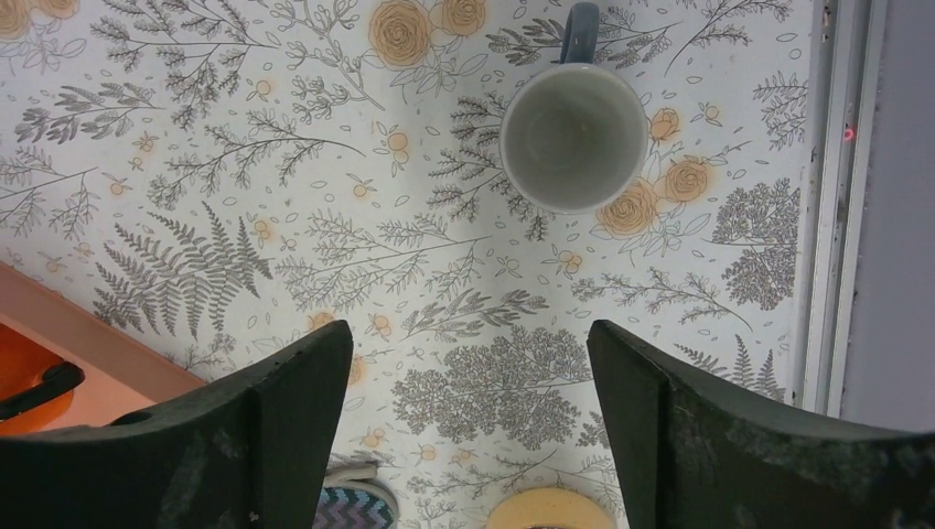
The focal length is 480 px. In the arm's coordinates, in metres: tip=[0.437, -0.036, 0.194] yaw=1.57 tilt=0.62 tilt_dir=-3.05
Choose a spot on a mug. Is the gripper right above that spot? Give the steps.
Mug: pixel (576, 126)
Going straight down, the gripper lands at: (490, 228)
Offset right in the image: about 0.053 m
Offset up in the image: about 0.067 m
Image right, in the arm's axes = (cos(yaw), sin(yaw)) = (cos(1.57), sin(1.57)) = (0.001, 1.000)
Image up, in the arm's axes = (-sin(yaw), cos(yaw)) = (-1.000, 0.001)
Move = offset right * image right + offset up * image up = 0.053 * (0.001, 1.000) + 0.067 * (-1.000, 0.001) = (-0.067, 0.053) m
Target = tip + move = (0.437, -0.036) + (-0.067, 0.053) = (0.370, 0.017) m
Length of the move = sqrt((-0.067)^2 + 0.053^2) = 0.085 m
Lined up (within 0.02 m)? 0.085 >= 0.02, so no
